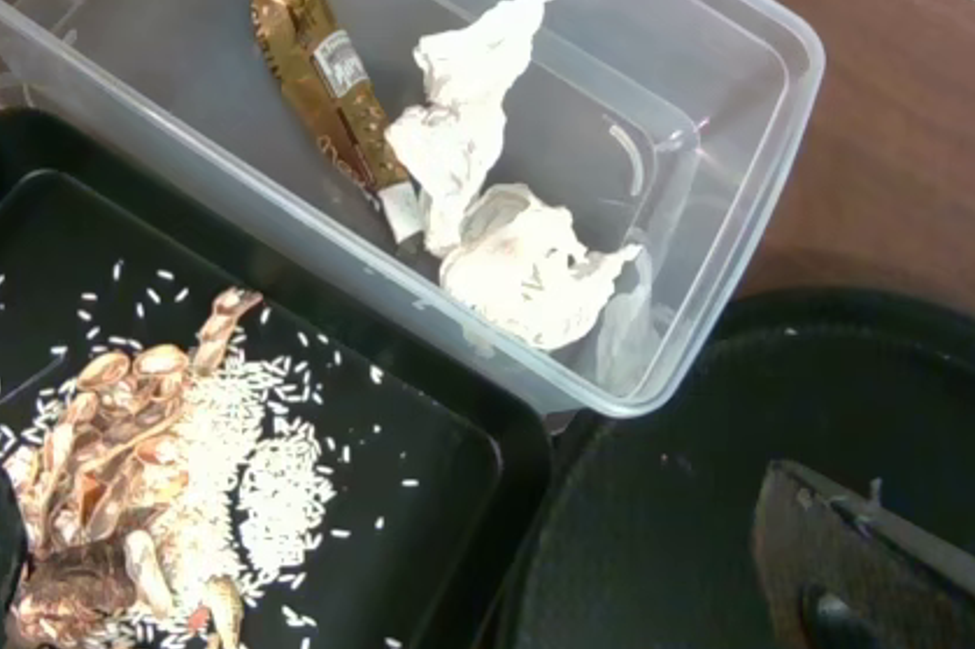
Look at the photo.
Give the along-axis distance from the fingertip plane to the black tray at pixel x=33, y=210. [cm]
roughly 23.4 centimetres

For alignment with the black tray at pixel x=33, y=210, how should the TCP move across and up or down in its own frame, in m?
0.159 metres left, 0.063 metres down

